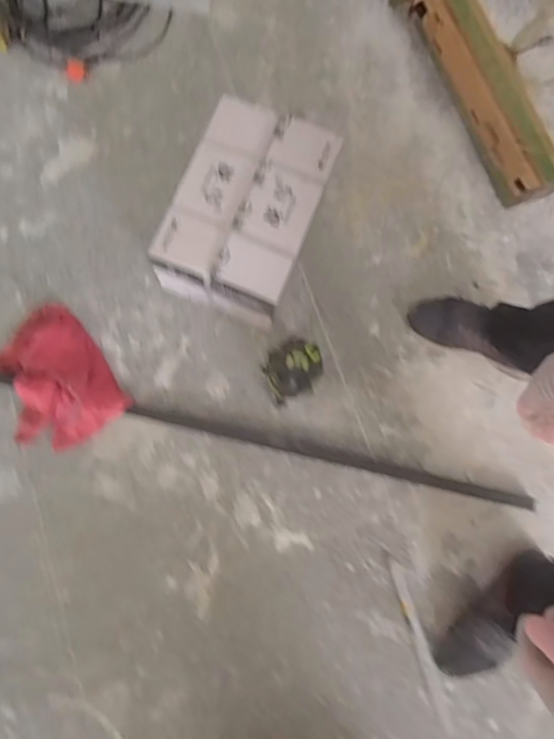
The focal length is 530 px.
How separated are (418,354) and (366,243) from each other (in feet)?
0.866

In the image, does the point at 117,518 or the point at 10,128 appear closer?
the point at 117,518

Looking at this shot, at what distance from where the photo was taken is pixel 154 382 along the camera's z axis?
1.080 meters

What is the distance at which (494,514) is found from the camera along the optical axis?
42.46 inches

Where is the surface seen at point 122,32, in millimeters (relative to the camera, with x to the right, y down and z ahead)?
(-367, -800, 1183)

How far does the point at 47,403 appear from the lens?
3.396ft

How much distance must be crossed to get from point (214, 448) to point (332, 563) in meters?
0.315

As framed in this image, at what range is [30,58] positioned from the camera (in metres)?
1.171

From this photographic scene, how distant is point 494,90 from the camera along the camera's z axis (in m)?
1.142

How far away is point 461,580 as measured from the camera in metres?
1.062

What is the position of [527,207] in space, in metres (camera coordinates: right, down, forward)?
(0.561, -0.366, 1.205)

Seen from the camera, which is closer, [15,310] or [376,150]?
[15,310]

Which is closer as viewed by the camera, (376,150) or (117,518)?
(117,518)

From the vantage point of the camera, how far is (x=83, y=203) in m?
1.127

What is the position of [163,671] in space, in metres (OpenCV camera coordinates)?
(-0.212, 0.553, 1.001)

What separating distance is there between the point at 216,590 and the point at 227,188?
0.749 meters

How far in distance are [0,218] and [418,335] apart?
3.098 feet

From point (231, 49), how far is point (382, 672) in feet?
4.541

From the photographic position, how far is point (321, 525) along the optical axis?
106.3 centimetres

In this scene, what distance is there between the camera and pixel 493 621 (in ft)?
3.228

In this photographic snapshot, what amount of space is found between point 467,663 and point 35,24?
1632 millimetres
